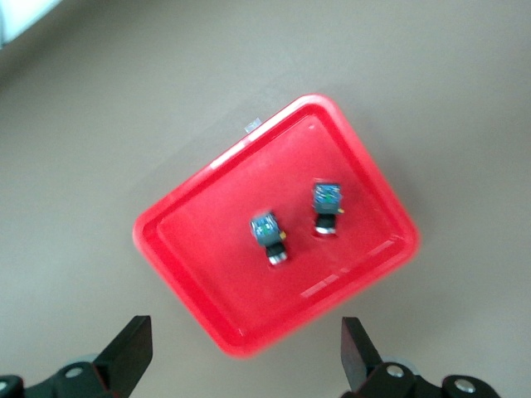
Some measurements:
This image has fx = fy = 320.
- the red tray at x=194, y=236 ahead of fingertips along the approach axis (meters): 0.301
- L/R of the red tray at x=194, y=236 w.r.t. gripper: left
